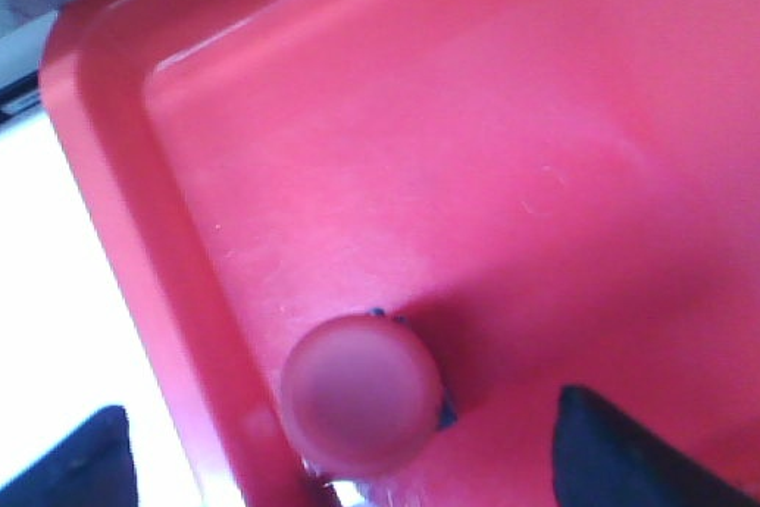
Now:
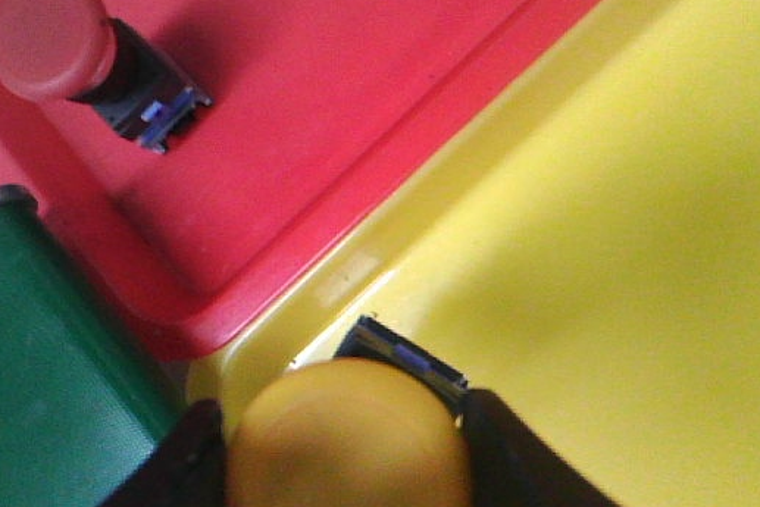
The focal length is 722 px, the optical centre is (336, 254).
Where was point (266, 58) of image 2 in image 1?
[539, 385]
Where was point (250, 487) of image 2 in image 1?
moved
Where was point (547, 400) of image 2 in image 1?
out of view
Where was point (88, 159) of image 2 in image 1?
hidden
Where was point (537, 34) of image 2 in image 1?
out of view
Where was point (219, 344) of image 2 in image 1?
out of view
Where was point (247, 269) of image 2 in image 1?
out of view
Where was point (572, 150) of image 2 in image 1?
out of view
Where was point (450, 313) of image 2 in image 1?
out of view
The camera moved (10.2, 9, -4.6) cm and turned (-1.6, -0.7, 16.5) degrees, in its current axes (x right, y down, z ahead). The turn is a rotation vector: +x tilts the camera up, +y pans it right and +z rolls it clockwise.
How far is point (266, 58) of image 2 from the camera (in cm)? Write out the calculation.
In image 1: (539, 385)
Lens distortion: small
Corrected for the turn = (539, 385) rotated by (1.6, 0.7, -16.5) degrees = (574, 301)
Parallax in x = 574 - 266 = 308 px
Pixels from centre = 574 - 336 = 238 px
Depth = (focal length * move right - pixels from centre * move ahead) / parallax = (722 * 10.2 - 238 * (-4.6)) / 308 = (7364.4 - (-1094.8)) / 308 = 8459.2 / 308 = 27.5 cm
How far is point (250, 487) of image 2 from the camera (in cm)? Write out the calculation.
In image 1: it moved, so can't triangulate
Depth: about 10.0 cm
